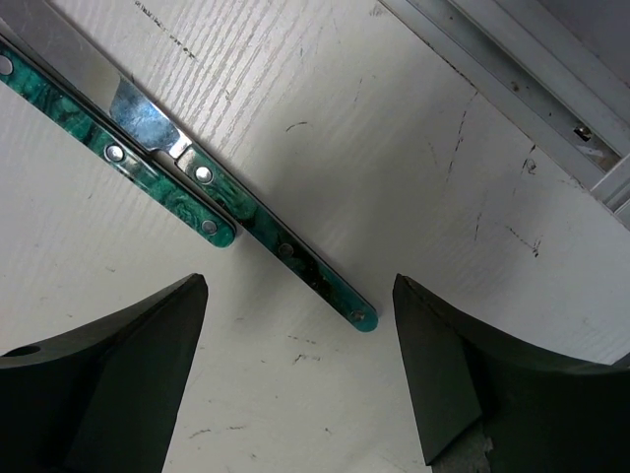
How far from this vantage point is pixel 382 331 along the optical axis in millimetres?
195

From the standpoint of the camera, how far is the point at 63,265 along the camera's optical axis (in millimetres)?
184

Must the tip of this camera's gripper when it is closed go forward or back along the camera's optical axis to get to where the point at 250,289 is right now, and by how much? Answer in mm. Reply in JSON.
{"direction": "forward", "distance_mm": 37}

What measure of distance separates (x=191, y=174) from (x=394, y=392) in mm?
155

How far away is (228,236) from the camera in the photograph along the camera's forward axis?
0.169 m

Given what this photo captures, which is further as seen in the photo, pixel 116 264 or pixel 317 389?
pixel 317 389

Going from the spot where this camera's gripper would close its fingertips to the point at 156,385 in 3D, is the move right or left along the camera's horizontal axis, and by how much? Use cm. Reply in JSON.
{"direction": "left", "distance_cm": 3.7}

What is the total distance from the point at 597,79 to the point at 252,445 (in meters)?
0.255

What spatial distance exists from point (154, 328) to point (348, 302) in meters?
0.099

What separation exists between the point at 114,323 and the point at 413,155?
12.3cm

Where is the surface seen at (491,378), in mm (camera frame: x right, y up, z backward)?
(32, -24, -69)

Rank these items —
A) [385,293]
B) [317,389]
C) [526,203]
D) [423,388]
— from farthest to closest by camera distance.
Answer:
[317,389] > [385,293] > [526,203] > [423,388]

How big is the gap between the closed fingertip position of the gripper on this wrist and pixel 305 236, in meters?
0.031

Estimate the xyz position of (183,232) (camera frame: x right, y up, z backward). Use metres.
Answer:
(-0.060, 0.005, -0.175)

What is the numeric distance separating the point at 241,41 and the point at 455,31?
0.082 meters

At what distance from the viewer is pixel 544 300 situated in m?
0.185

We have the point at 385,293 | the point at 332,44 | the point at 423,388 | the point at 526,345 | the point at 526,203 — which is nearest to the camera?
the point at 526,345

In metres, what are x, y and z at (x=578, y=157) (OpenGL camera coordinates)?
(0.115, 0.037, -0.166)

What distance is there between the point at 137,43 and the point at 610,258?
0.725 ft

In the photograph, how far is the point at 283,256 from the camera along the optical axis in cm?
17.1

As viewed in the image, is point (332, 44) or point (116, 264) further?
point (116, 264)

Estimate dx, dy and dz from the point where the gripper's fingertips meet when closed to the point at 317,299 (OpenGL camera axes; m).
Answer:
(0.007, -0.011, -0.038)

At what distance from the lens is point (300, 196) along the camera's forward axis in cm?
16.6

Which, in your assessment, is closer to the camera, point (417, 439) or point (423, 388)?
point (423, 388)

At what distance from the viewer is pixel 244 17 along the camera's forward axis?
13.9cm

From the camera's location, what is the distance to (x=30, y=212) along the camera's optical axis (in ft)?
0.566

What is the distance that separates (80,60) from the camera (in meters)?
0.146
